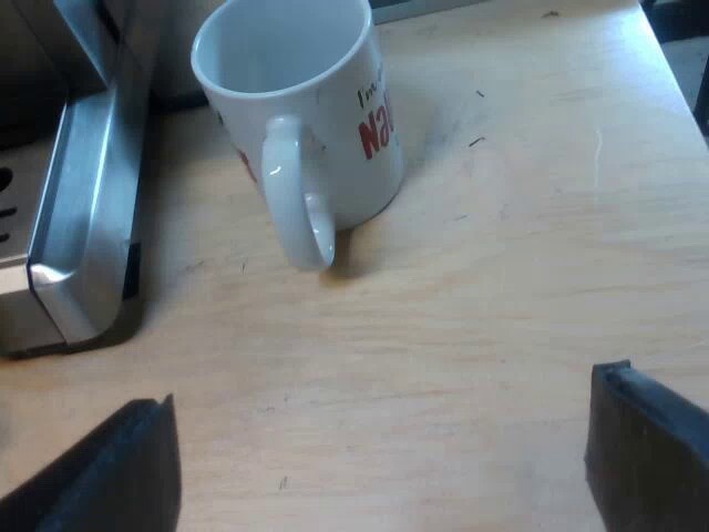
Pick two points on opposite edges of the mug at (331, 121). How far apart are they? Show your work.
Actual size ~ 7.5 cm
Edge pixels: (233, 142), (390, 109)
Size in pixels = sqrt((390 - 233)**2 + (142 - 109)**2) = 160 px
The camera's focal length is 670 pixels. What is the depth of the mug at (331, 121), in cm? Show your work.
Distance from the camera = focal length * actual size / size in pixels = 670 * 7.5 / 160 = 31.4 cm
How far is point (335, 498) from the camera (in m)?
0.274
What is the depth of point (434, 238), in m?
0.336
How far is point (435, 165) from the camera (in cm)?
36.2
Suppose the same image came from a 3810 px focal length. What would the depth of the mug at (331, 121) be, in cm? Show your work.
Distance from the camera = focal length * actual size / size in pixels = 3810 * 7.5 / 160 = 178.6 cm
